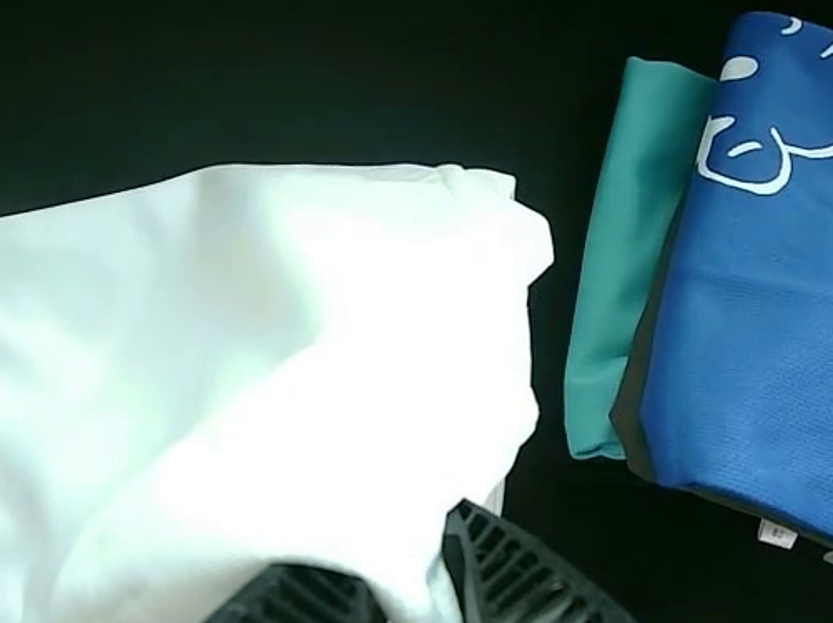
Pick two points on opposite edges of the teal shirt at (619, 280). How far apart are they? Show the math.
Physical size ≈ 14.5 cm
Endpoints: (576, 457), (673, 64)
Size in pixels = √((673 - 576)² + (457 - 64)²) = 405 px
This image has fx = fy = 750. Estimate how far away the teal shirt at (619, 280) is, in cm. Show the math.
Distance = focal length · physical size / size in pixels = 750 · 14.5 / 405 = 26.9 cm
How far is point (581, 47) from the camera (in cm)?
29.1
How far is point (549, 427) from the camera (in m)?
0.269
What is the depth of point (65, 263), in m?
0.221
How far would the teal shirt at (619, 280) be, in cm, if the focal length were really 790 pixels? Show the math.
Distance = focal length · physical size / size in pixels = 790 · 14.5 / 405 = 28.3 cm
